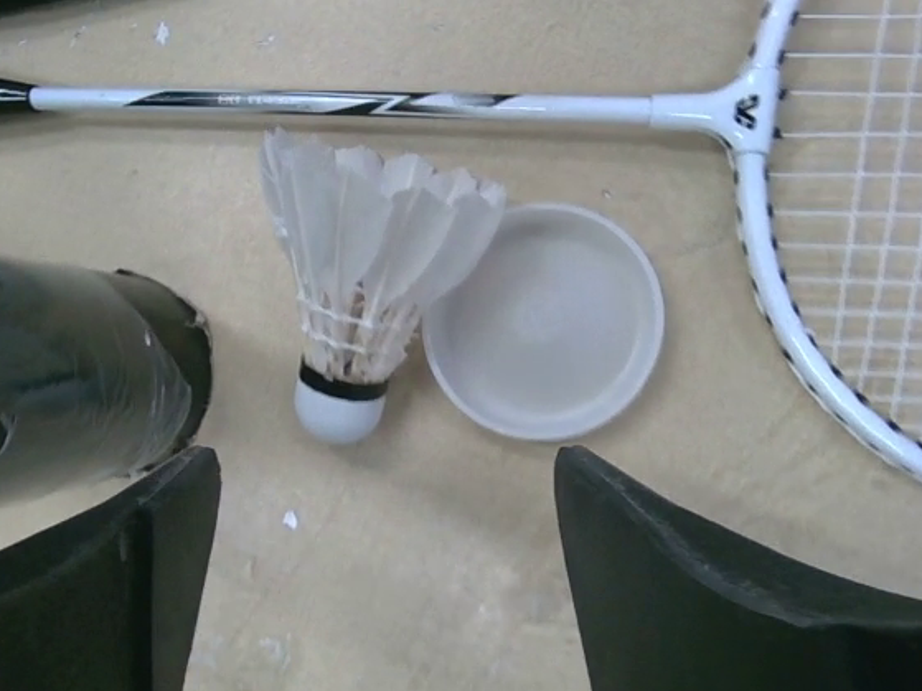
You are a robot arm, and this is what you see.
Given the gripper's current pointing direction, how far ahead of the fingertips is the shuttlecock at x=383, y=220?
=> Measured along the approach axis, the fingertips are short of the shuttlecock at x=383, y=220 by 0.058 m.
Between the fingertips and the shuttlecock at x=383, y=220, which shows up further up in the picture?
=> In the picture, the shuttlecock at x=383, y=220 appears further up.
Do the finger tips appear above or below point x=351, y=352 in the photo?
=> In the photo, the finger tips are below point x=351, y=352.
